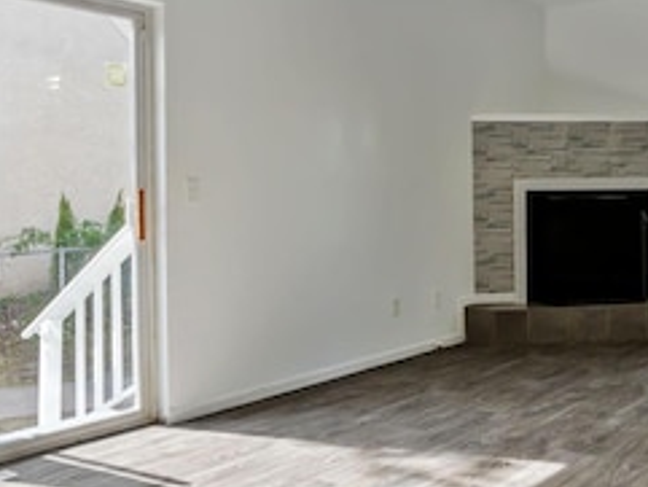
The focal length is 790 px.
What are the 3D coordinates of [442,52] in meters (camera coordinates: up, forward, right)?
(1.37, 5.55, 0.86)

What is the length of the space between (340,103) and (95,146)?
161 centimetres

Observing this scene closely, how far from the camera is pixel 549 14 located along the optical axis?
6611 mm

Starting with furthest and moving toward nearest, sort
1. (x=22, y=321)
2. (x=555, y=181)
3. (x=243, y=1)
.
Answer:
1. (x=555, y=181)
2. (x=243, y=1)
3. (x=22, y=321)

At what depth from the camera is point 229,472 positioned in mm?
3145

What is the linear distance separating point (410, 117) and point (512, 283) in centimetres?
154

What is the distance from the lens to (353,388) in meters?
4.47

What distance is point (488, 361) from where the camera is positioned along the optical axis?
5066 millimetres

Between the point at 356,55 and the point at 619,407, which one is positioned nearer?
the point at 619,407

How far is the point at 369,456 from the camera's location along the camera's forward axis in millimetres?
3271

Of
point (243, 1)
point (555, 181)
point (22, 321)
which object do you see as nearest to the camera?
point (22, 321)

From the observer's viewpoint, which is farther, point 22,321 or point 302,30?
point 302,30

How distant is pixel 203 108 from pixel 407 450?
1.91 metres

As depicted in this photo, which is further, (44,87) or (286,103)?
(286,103)

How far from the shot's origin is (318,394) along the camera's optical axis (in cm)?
436

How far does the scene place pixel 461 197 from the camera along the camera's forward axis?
5772 millimetres

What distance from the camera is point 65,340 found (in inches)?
145

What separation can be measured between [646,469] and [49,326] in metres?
2.56

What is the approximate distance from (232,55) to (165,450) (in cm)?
197

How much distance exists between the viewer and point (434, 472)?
9.99ft

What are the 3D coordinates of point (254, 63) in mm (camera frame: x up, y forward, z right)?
(967, 4205, -362)

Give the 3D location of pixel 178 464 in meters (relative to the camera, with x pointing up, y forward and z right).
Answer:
(-0.88, 3.27, -0.57)

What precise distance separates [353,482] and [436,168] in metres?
3.01
